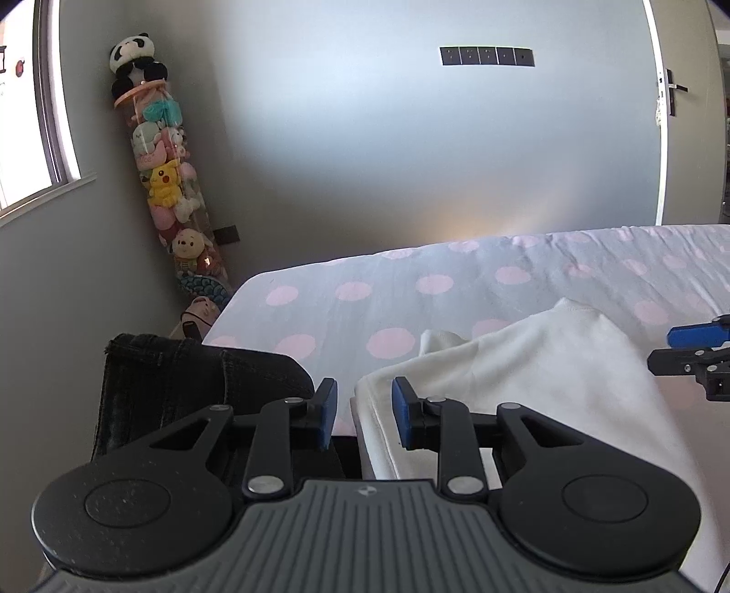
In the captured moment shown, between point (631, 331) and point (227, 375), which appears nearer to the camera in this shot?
point (227, 375)

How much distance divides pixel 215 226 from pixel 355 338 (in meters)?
1.389

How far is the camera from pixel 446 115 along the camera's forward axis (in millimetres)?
1289

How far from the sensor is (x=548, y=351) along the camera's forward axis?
28.5 centimetres

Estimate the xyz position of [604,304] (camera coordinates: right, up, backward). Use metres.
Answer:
(0.403, 0.001, -0.471)

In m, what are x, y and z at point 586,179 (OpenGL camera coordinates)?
(1.106, 0.632, -1.354)

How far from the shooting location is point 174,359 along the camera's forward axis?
24.4 cm

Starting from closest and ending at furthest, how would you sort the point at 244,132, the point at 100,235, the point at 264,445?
1. the point at 264,445
2. the point at 100,235
3. the point at 244,132

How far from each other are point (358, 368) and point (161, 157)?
134.1 cm

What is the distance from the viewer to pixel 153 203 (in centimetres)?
126.8

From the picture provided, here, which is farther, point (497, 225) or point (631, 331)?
point (497, 225)

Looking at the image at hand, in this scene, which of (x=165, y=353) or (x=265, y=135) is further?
(x=265, y=135)

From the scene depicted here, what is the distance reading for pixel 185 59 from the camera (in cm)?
112.7

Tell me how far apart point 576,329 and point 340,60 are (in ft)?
4.679

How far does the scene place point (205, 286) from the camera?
150.3 cm

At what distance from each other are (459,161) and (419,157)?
183mm

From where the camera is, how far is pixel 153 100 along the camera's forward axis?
1.066 meters

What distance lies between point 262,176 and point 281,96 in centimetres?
39.2

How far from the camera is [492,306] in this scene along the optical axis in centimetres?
52.4

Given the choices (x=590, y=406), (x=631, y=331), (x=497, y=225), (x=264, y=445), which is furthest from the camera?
(x=497, y=225)

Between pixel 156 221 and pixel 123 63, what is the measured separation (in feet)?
2.657

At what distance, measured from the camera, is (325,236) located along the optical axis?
160.5 cm

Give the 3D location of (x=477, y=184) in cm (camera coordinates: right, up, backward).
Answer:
(51.5, 55.6, -143.7)
